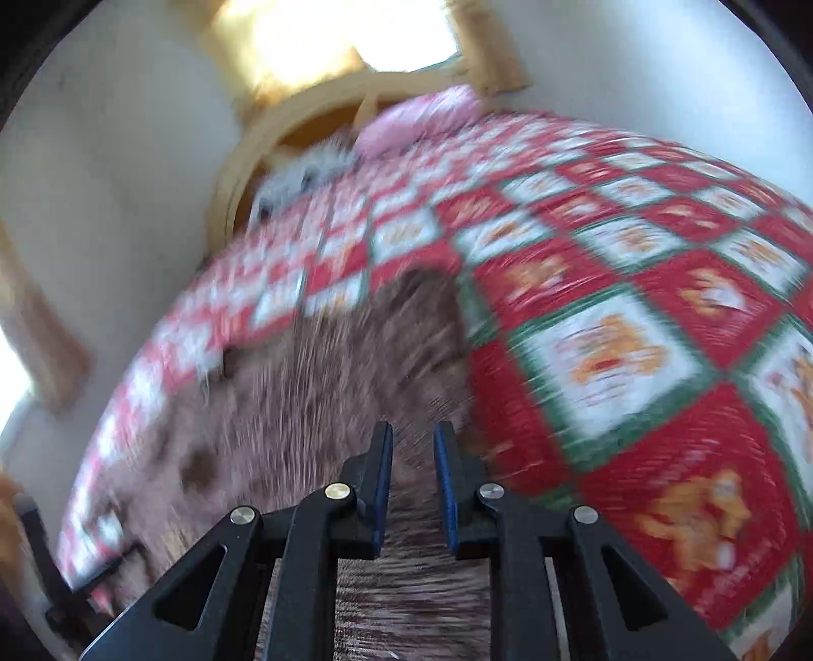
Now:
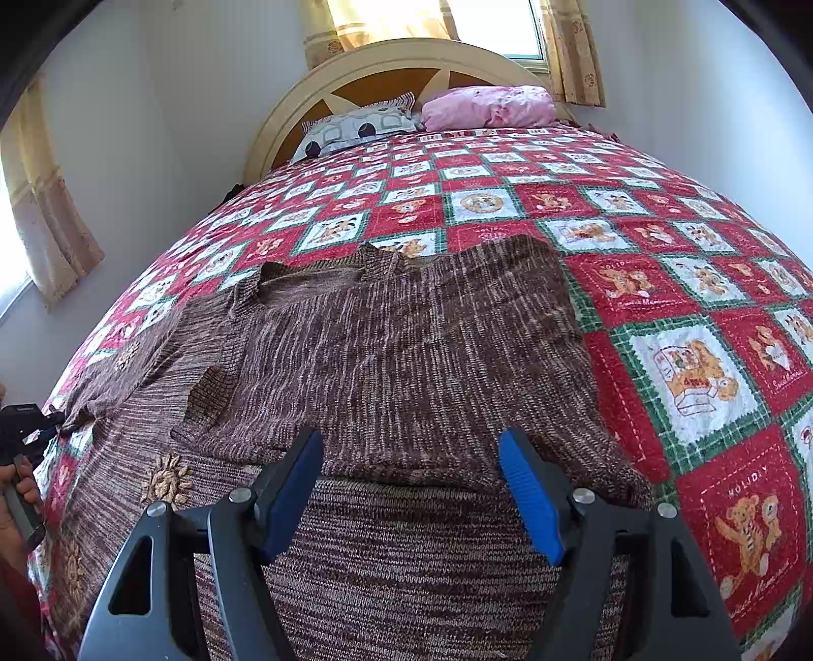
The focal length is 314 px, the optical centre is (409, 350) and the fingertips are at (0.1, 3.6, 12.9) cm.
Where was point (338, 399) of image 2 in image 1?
[276, 455]
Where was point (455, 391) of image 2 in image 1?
[354, 432]
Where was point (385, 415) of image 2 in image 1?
[306, 462]
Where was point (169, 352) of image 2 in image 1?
[165, 439]
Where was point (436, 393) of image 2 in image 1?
[341, 436]
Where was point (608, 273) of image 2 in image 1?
[517, 270]
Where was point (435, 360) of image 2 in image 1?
[342, 406]
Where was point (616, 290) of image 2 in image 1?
[522, 286]
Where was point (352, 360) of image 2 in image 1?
[286, 420]
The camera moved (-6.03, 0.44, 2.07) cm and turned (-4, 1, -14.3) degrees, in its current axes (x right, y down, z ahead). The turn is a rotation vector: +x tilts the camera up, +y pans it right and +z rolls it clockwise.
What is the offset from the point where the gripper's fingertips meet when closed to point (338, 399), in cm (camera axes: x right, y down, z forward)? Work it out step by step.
Match in image 1: (276, 455)
Lens distortion: too large to triangulate
Depth by eye ~ 15.5 cm
Right of the camera = (x - centre x) * depth / focal length = (338 - 409) * 15.5 / 314 = -3.5 cm
Down from the camera = (y - centre y) * depth / focal length = (399 - 350) * 15.5 / 314 = 2.4 cm
From the fingertips = (right, down, depth) - fingertips = (-3.5, 2.4, 15.5) - (0.1, 3.6, 12.9) = (-3.6, -1.2, 2.6) cm
Between the fingers? no
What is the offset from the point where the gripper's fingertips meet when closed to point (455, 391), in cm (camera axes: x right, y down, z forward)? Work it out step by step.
Match in image 1: (354, 432)
Lens distortion: small
Without the rotation = (354, 432) rotated by (4, -1, 14.3) degrees = (334, 393)
Parallax in x = 334 - 455 = -121 px
Pixels from centre = 334 - 409 = -75 px
Depth = (focal length * move right - pixels from centre * move ahead) / parallax = (314 * (-6.03) - (-75) * 2.07) / (-121) = (-1893.42 - (-155.25)) / (-121) = -1738.17 / (-121) = 14.4 cm
Right of the camera = (x - centre x) * depth / focal length = (455 - 409) * 14.4 / 314 = 2.1 cm
Down from the camera = (y - centre y) * depth / focal length = (391 - 350) * 14.4 / 314 = 1.9 cm
From the fingertips = (right, down, depth) - fingertips = (2.1, 1.9, 14.4) - (0.1, 3.6, 12.9) = (2.0, -1.7, 1.5) cm
Between the fingers? no
